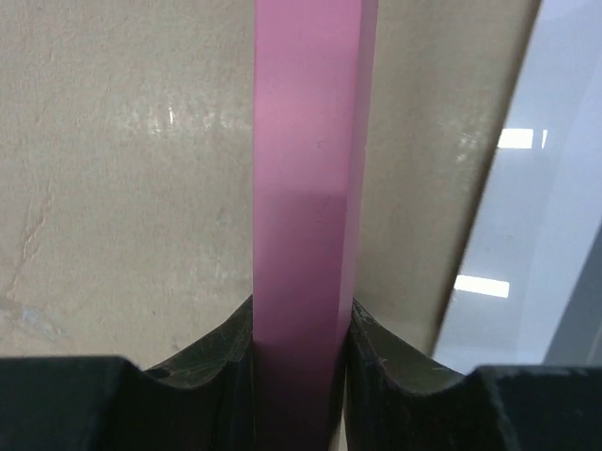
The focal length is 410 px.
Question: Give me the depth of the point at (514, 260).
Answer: about 13.3 centimetres

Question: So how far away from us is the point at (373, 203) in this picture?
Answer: about 13.8 centimetres

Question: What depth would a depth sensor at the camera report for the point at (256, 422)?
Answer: about 9.8 centimetres

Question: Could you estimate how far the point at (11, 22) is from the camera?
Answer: about 14.2 centimetres

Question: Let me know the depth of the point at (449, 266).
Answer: about 14.0 centimetres

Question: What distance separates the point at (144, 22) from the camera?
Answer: about 13.3 centimetres

